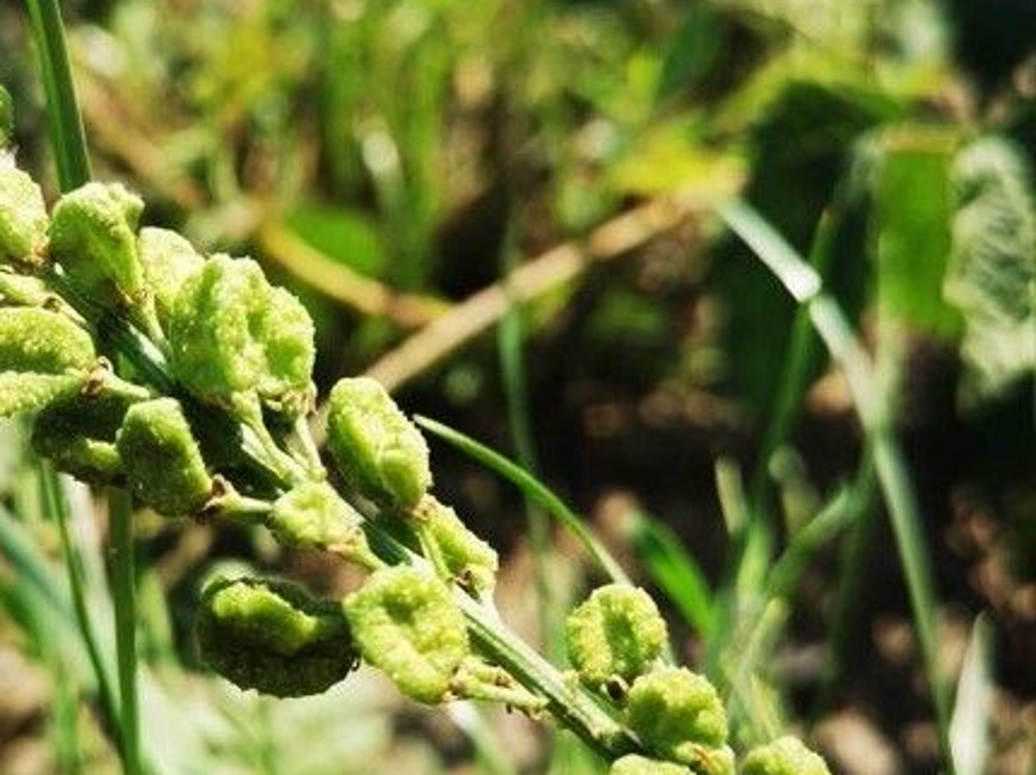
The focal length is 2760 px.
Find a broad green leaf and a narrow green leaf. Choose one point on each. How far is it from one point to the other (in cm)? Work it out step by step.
Broad green leaf: at (914, 227), depth ≈ 17.9 cm
Narrow green leaf: at (880, 444), depth ≈ 14.7 cm
Difference in the image plane ≈ 1.6 cm
Depth difference = 17.9 - 14.7 = 3.2 cm
Total distance = √(difference in the image plane² + depth difference²) = √(1.6² + 3.2²) = 3.6 cm
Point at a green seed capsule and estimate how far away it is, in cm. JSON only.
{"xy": [13, 362], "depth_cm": 10.2}
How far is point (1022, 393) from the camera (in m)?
0.175
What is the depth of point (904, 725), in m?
0.195
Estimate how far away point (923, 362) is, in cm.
20.8
